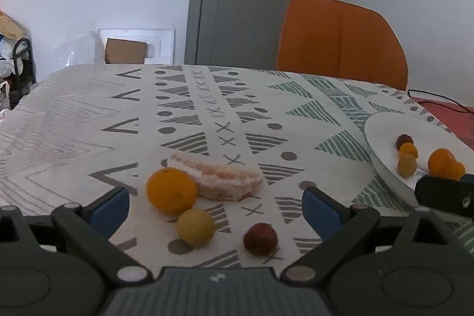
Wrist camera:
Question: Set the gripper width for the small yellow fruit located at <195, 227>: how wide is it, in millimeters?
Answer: 27 millimeters.

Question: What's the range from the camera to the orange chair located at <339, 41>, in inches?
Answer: 31.1 inches.

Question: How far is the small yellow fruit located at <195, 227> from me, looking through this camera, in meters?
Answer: 0.184 meters.

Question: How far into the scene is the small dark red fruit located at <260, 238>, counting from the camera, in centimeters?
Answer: 18.1 centimeters.

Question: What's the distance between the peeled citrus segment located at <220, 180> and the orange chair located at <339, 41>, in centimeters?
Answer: 73.2 centimeters.

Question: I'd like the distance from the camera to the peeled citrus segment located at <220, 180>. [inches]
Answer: 9.0 inches.

